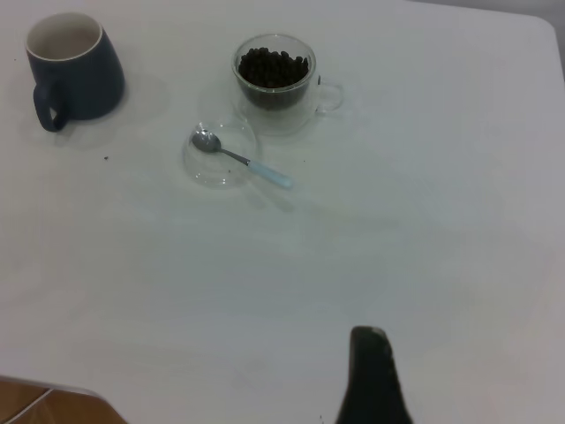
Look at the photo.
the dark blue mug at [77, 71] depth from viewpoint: 54.4 centimetres
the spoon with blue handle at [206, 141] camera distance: 58.8 centimetres
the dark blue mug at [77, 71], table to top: 8.9 centimetres
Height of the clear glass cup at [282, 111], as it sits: 7.0 centimetres
